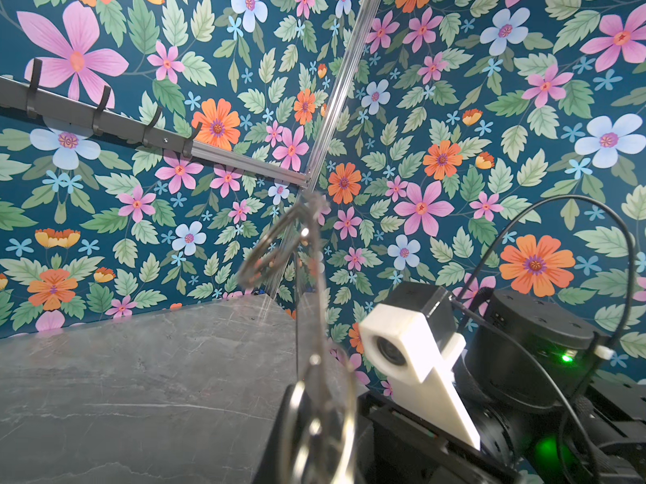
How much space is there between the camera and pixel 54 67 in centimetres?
38.8

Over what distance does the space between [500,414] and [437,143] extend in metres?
0.622

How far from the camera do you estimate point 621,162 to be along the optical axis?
511 mm

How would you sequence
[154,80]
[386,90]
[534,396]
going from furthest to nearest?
[386,90], [154,80], [534,396]

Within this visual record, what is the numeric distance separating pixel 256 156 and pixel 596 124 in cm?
71.2

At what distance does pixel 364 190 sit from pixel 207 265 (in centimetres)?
49.3

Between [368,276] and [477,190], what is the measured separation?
1.115ft

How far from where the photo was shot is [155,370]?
1.686ft

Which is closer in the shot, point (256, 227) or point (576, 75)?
point (576, 75)

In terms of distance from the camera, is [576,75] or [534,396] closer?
[534,396]

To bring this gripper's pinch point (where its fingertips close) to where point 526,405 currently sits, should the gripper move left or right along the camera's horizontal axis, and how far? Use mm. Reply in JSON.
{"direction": "right", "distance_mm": 140}

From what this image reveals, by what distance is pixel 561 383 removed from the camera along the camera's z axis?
186mm

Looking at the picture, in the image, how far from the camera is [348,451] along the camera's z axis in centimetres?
6.6

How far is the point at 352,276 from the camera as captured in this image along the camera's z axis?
82.8 centimetres

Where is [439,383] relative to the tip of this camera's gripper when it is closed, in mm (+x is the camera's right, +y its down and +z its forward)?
(67, 19, 53)

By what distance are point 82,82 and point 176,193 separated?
241 mm

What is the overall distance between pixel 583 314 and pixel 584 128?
0.330 meters

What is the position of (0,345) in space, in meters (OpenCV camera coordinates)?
(-0.558, 0.167, 0.434)

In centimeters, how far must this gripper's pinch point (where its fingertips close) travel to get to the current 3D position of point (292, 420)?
3.7

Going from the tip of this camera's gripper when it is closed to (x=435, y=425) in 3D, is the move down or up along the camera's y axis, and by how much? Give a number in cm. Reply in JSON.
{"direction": "down", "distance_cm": 5.2}

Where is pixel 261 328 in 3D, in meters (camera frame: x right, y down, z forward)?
(-0.179, 0.232, 0.764)

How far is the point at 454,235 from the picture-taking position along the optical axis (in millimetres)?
669

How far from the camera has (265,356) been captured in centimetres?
67.0

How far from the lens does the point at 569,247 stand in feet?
1.805

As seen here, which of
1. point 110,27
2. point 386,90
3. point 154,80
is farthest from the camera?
point 386,90

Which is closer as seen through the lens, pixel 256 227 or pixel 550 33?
pixel 550 33

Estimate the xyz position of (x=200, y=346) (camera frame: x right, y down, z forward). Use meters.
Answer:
(-0.287, 0.227, 0.613)
